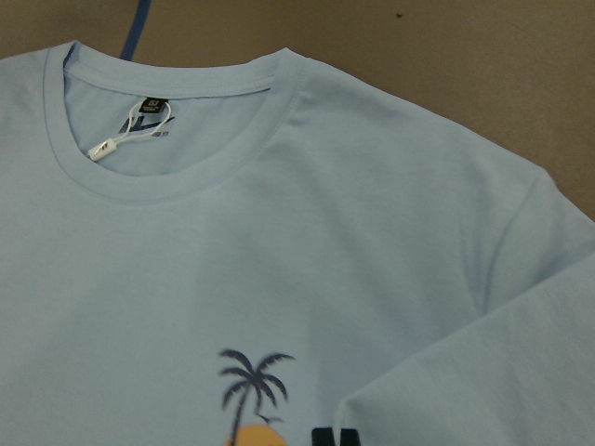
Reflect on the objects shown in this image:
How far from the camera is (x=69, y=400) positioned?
0.763 ft

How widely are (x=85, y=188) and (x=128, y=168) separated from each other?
0.031 meters

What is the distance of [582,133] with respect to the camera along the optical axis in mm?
227

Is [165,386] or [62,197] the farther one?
[62,197]

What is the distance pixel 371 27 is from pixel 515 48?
8.7cm

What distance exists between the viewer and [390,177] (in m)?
0.239

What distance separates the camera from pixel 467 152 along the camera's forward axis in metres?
0.235

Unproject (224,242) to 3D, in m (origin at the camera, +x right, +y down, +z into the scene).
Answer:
(-0.042, 0.012, 0.246)

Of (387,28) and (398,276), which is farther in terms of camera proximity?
(387,28)

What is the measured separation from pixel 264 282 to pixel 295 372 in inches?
1.93

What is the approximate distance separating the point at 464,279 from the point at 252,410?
4.90 inches

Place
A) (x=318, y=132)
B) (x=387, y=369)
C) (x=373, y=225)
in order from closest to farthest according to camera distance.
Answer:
(x=387, y=369) → (x=373, y=225) → (x=318, y=132)

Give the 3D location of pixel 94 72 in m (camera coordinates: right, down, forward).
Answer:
(-0.145, -0.105, 0.304)

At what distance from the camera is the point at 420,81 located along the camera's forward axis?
0.838 ft

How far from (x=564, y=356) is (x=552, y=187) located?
8.5 centimetres

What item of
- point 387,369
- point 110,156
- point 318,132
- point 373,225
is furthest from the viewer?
point 110,156

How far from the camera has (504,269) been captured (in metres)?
0.214

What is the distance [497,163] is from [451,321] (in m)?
0.088

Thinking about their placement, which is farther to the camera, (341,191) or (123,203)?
(123,203)

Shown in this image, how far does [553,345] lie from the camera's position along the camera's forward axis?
7.43 inches

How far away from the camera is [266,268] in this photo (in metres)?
0.237

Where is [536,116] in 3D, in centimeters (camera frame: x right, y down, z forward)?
(13.0, -5.8, 23.5)

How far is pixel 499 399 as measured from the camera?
7.24 inches
